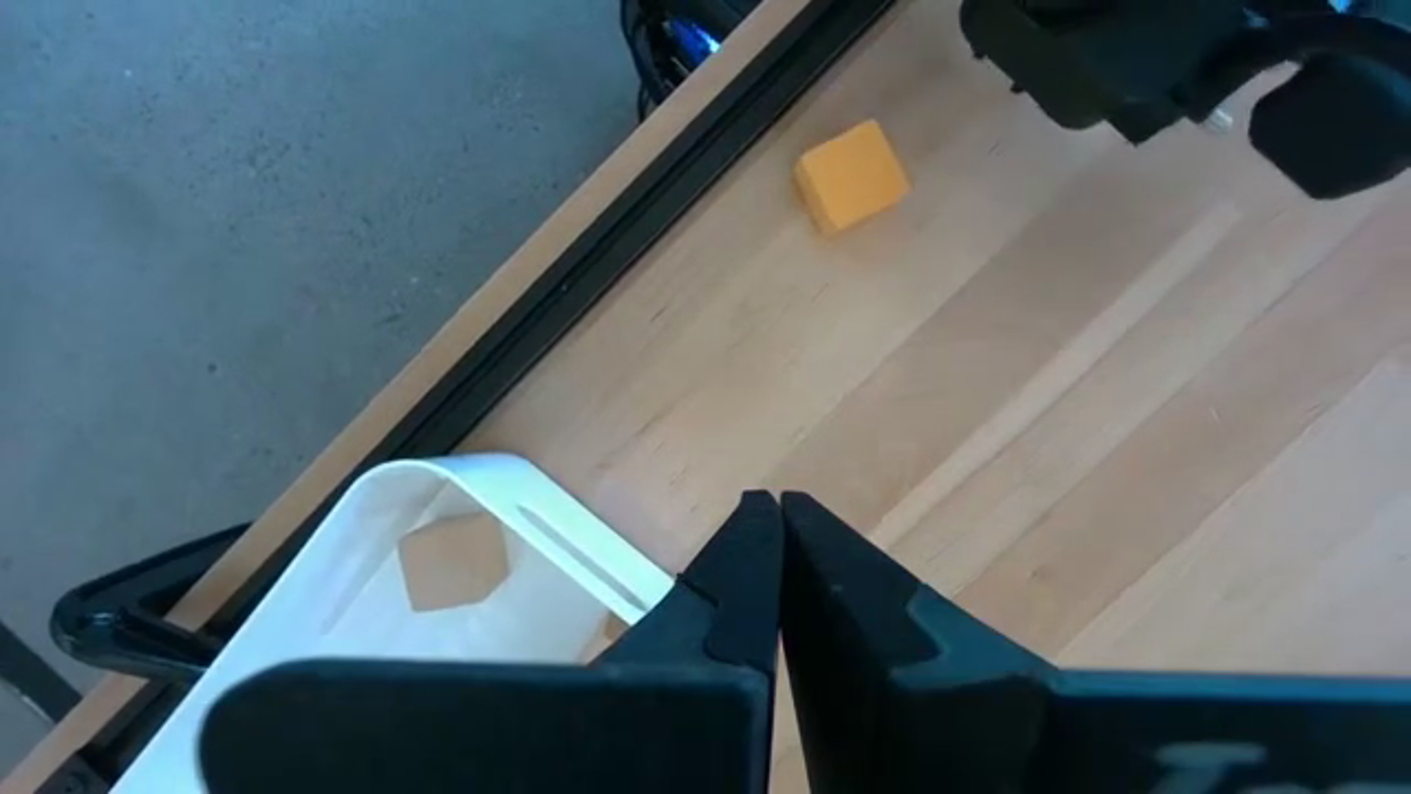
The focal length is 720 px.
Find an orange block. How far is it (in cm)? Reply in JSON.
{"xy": [852, 175], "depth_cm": 26.1}
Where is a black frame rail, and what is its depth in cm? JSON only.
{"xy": [552, 287], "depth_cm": 28.1}
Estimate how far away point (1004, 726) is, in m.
0.04
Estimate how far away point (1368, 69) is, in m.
0.17
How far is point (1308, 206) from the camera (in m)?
0.28
